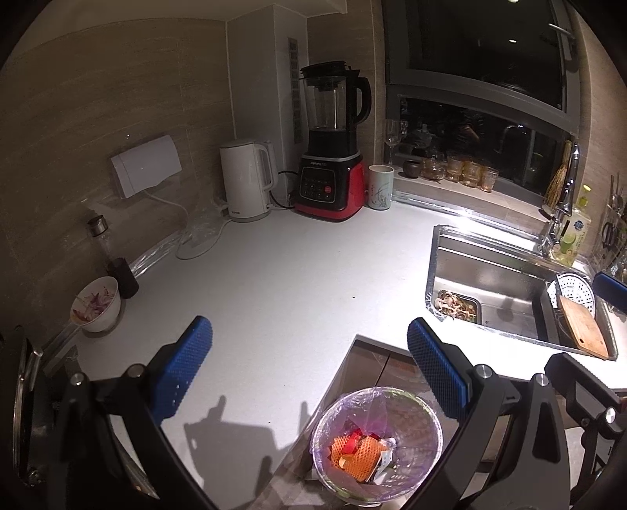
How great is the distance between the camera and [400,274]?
0.525 metres

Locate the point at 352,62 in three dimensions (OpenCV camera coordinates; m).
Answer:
(0.146, -0.650, 0.615)

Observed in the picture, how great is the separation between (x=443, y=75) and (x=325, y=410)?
1.091 meters

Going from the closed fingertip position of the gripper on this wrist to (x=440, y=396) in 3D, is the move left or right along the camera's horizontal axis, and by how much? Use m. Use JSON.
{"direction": "right", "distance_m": 0.052}

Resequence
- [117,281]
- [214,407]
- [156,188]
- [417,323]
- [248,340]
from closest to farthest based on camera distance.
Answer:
[417,323] → [214,407] → [248,340] → [117,281] → [156,188]

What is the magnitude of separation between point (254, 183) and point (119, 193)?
15.89 inches

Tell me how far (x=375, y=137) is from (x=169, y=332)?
837 mm

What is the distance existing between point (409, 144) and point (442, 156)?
14.5 cm

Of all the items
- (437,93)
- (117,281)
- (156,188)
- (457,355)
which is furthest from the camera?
(437,93)

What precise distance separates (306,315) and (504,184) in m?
0.921

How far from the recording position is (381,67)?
64.8cm

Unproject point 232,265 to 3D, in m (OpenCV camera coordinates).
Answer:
(-0.194, 0.025, 0.589)

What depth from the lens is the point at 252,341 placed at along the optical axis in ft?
1.326

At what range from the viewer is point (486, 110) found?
0.595 meters

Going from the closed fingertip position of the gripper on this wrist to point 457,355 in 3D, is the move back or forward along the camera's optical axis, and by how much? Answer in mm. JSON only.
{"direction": "back", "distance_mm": 55}

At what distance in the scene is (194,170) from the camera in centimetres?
65.9

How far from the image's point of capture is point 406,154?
0.888 meters

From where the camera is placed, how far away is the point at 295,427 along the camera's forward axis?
276 millimetres

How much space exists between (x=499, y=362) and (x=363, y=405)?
290 mm

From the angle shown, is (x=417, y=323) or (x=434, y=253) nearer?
(x=417, y=323)

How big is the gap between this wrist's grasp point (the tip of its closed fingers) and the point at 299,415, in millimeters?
253

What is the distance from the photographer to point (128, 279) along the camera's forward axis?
48.3 cm

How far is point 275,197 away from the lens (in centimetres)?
82.8

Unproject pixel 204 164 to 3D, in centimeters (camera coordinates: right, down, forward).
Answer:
(-33.6, -29.0, 68.6)

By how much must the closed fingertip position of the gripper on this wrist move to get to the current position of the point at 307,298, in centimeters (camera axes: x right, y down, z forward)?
(-0.2, 5.2, 35.6)

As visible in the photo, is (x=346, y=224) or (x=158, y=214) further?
(x=346, y=224)

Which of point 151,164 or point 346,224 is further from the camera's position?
point 346,224
